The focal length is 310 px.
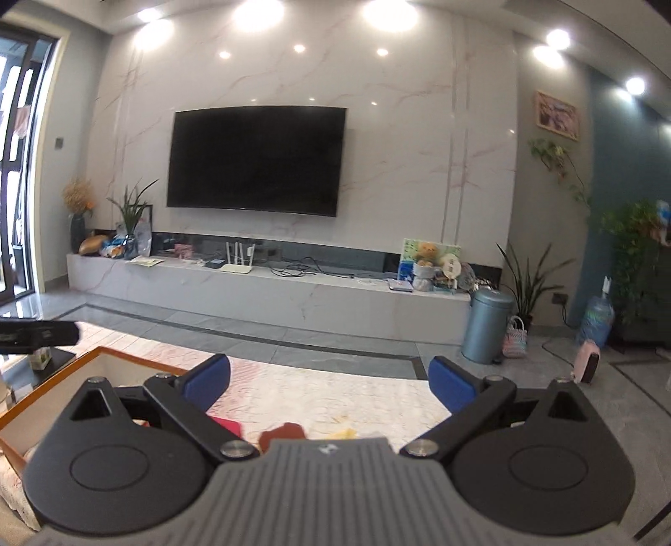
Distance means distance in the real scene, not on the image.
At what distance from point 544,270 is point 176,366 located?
2.26 meters

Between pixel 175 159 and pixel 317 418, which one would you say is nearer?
pixel 317 418

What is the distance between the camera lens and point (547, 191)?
1.74m

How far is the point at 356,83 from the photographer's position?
168.7 cm

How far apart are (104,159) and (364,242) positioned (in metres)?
2.19

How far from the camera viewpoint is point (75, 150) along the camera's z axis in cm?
183.0

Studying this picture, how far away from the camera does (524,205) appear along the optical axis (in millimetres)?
1790

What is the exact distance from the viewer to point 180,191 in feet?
6.07

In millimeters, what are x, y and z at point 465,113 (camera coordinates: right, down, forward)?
(856, -1082, 1667)

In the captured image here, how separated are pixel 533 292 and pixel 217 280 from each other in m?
2.06

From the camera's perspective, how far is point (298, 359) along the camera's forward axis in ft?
4.97

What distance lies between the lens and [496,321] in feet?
4.92

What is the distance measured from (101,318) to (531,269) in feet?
9.56

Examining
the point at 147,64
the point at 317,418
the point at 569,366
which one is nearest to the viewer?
the point at 317,418

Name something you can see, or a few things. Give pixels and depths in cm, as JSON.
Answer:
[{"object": "bin", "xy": [489, 326], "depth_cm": 151.9}, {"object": "tv", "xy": [256, 160], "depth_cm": 176.0}, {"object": "long low bench", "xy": [269, 290], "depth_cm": 180.4}]

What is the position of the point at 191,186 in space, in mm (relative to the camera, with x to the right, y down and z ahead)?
(-906, -626, 1834)

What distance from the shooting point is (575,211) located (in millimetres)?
1739

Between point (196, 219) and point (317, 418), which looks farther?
point (196, 219)
